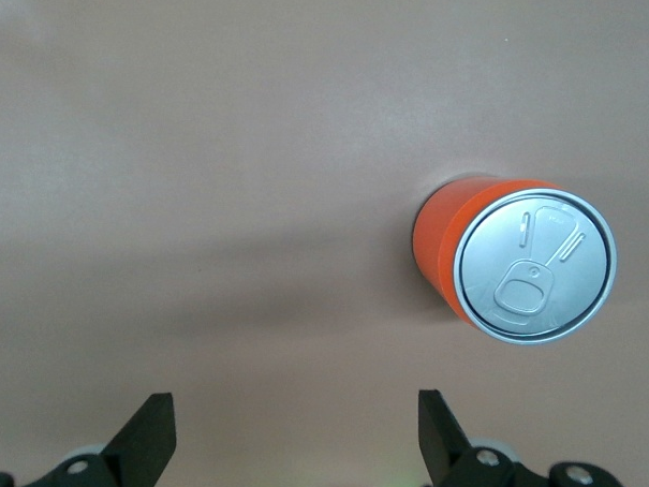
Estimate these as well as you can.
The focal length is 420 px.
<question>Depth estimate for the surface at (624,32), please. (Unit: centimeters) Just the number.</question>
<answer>55.6</answer>
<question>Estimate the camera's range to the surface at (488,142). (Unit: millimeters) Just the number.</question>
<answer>592</answer>
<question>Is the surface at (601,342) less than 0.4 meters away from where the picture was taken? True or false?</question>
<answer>False</answer>
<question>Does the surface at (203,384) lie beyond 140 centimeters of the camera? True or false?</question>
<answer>False</answer>
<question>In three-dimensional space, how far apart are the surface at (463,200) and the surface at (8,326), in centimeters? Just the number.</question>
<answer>74.5</answer>
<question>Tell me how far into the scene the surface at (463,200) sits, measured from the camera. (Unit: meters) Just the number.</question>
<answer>0.471</answer>
